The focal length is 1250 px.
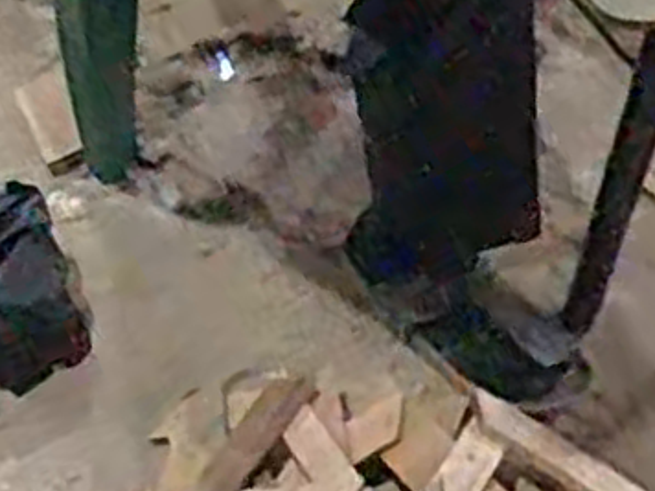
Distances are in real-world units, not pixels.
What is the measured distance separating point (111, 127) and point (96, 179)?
61mm

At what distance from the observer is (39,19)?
1366 millimetres

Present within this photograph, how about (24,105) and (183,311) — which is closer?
(183,311)

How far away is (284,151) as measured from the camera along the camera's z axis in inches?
50.26

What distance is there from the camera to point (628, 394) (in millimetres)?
1137

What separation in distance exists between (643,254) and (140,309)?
480 mm

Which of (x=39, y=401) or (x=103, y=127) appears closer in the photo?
(x=39, y=401)

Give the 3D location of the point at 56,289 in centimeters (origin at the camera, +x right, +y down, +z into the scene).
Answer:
(-25.4, 4.1, 115.2)

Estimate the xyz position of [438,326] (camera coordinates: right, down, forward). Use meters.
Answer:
(0.100, 0.074, 1.160)

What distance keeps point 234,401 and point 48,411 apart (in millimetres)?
175

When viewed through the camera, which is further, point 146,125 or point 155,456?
point 146,125

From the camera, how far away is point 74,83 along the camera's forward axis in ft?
4.444

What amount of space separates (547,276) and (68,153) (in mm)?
518

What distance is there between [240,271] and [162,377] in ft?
0.443

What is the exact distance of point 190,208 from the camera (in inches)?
49.87

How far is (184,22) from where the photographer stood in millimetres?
1387

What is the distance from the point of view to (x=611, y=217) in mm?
1054

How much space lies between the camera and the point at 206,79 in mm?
1331

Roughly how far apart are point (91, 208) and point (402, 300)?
13.47 inches

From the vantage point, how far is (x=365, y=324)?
1.176 m

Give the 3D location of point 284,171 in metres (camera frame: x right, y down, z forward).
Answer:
(-0.045, -0.075, 1.268)
